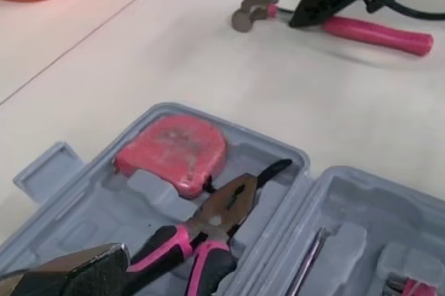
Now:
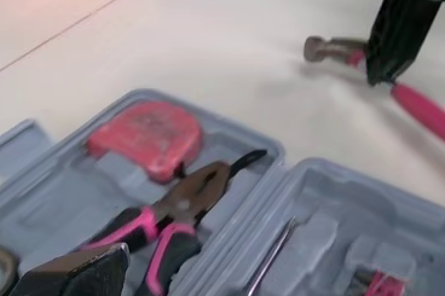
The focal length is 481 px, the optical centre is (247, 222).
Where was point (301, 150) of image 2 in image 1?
[325, 156]
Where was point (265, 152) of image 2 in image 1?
[290, 162]
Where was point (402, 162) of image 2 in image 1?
[423, 163]
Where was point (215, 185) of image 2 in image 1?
[245, 198]
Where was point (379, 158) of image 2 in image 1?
[401, 161]
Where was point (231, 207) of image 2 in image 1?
[262, 220]
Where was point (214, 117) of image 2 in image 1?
[238, 129]
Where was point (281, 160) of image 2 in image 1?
[306, 169]
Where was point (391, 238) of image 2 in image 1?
[419, 244]
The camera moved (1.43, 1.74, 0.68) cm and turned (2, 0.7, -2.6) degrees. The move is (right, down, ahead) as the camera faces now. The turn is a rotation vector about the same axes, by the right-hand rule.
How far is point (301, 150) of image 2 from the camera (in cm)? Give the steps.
Same point in image 1: (325, 156)
Lens distortion: small
With the camera's turn undone = (325, 156) rotated by (-2, -0.7, 2.6) degrees = (321, 177)
Parallax in y = 177 - 150 = 27 px
Pixels from centre = 177 - 222 = -45 px
Depth = (focal length × move down - pixels from centre × move ahead) / parallax = (481 × 1.74 - (-45) × 0.68) / 27 = (836.94 - (-30.6)) / 27 = 867.54 / 27 = 32.1 cm
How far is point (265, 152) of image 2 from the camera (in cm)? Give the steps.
Same point in image 1: (290, 162)
Lens distortion: small
With the camera's turn undone = (290, 162) rotated by (-2, -0.7, 2.6) degrees = (286, 181)
Parallax in y = 181 - 152 = 29 px
Pixels from centre = 181 - 222 = -41 px
Depth = (focal length × move down - pixels from centre × move ahead) / parallax = (481 × 1.74 - (-41) × 0.68) / 29 = (836.94 - (-27.88)) / 29 = 864.82 / 29 = 29.8 cm
